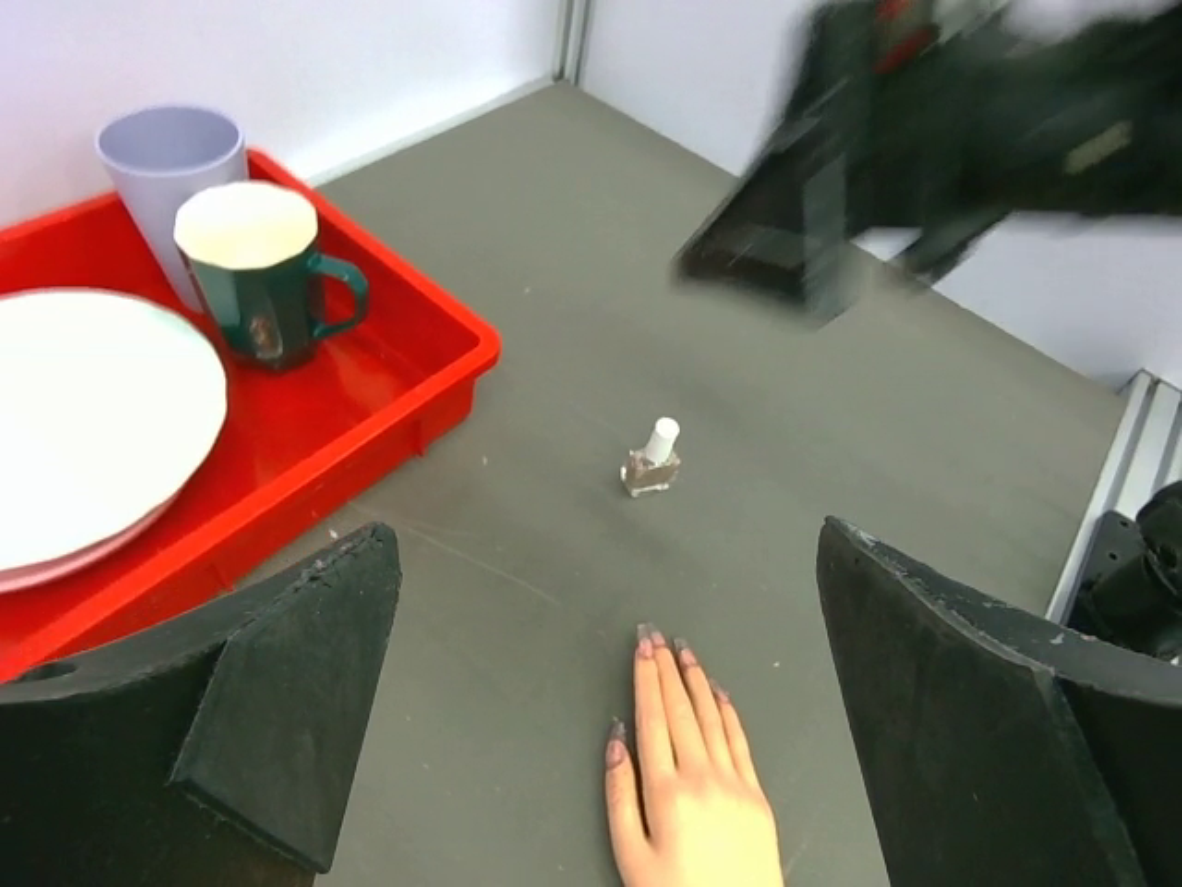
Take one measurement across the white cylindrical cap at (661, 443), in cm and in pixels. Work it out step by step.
True size ~ 3.4 cm
Opposite edges: (652, 463), (672, 419)
Size in the image = sqrt((672 - 652)**2 + (463 - 419)**2) = 48 px
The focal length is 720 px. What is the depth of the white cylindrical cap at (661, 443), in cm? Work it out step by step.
Distance = focal length * true size / size in the image = 720 * 3.4 / 48 = 51.0 cm
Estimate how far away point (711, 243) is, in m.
0.279
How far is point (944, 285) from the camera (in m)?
0.736
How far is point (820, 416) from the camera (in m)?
0.598
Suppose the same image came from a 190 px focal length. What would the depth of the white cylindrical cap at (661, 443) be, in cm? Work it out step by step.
Distance = focal length * true size / size in the image = 190 * 3.4 / 48 = 13.5 cm
